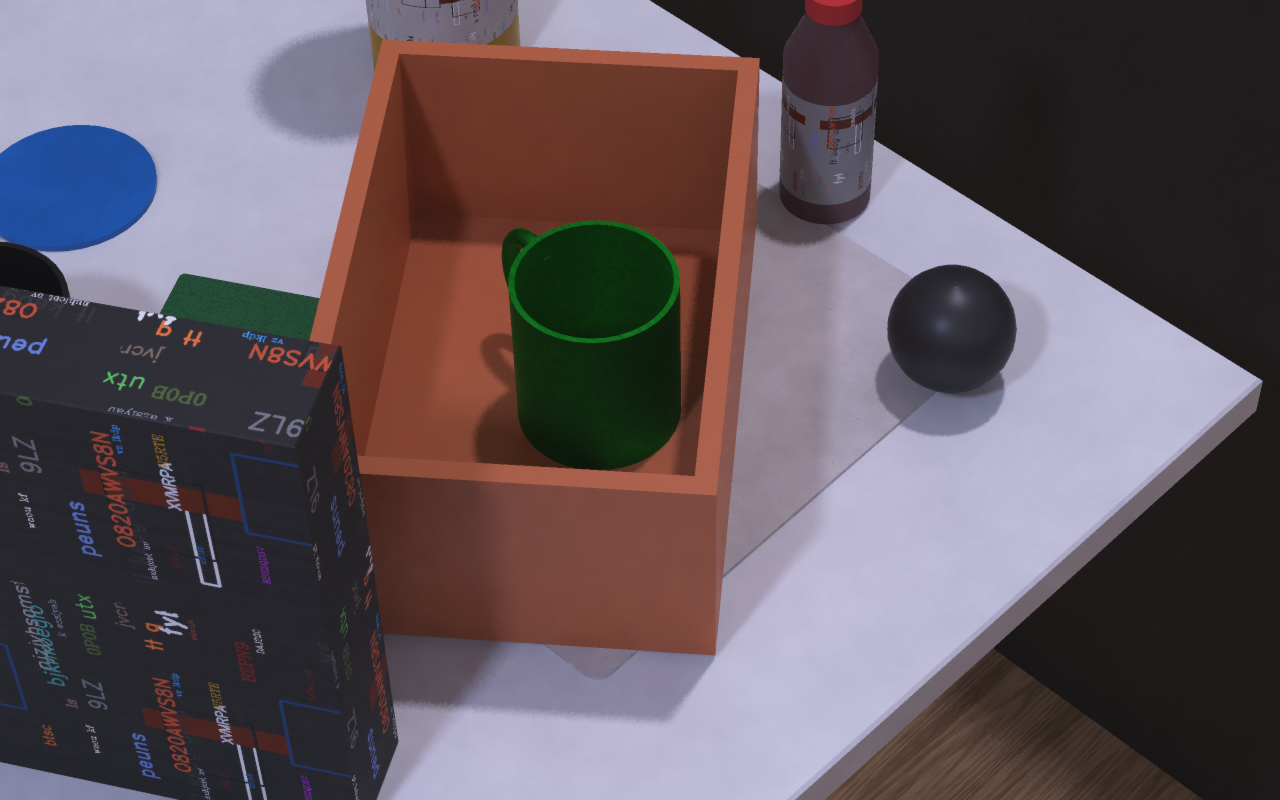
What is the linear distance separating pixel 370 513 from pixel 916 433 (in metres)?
0.310

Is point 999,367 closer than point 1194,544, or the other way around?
point 999,367

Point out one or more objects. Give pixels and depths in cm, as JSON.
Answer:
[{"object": "ball", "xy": [951, 329], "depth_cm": 137.2}, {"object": "coaster", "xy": [73, 187], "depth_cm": 153.5}]

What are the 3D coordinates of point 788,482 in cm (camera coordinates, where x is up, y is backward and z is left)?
(-4.2, -138.1, -7.6)

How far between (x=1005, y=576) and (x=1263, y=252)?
20.75 inches

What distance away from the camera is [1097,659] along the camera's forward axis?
219.0 cm

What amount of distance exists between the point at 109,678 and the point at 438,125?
0.399 metres

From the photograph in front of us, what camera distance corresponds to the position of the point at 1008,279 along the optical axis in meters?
1.479

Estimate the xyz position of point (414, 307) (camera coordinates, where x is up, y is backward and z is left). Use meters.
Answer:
(0.050, -1.465, 0.122)

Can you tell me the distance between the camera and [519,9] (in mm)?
1639

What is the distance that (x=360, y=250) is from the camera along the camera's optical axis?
1.349m

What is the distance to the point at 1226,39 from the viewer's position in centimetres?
169.5

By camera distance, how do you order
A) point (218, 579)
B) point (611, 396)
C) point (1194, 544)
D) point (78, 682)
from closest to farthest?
point (218, 579) → point (78, 682) → point (611, 396) → point (1194, 544)

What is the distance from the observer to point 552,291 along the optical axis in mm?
1395

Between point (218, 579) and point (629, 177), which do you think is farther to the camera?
point (629, 177)

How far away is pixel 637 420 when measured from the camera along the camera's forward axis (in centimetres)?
136.4

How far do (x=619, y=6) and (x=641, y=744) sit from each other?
1.771 feet

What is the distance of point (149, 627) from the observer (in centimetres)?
115.9
